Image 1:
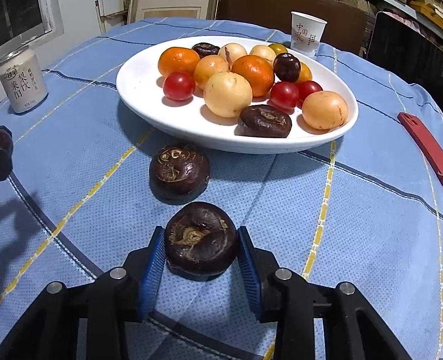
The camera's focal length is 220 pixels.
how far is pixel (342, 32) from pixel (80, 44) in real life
119.6 centimeters
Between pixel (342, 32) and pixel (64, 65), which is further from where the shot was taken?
pixel (342, 32)
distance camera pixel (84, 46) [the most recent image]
34.7 centimeters
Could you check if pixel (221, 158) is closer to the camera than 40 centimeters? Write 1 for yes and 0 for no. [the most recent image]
1
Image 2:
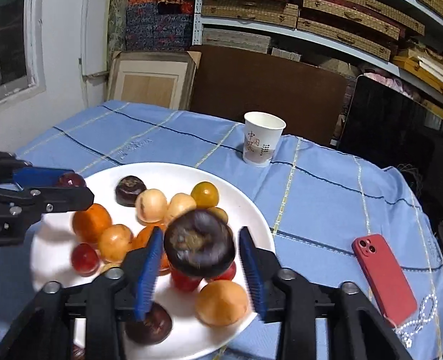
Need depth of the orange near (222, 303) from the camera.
15.5 centimeters
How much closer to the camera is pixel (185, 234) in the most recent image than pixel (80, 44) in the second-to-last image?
24.0 centimeters
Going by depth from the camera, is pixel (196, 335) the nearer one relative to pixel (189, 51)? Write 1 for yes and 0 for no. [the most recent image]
1
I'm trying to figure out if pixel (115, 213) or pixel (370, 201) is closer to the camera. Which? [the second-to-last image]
pixel (115, 213)
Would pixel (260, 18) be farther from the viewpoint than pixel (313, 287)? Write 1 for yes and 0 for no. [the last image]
1
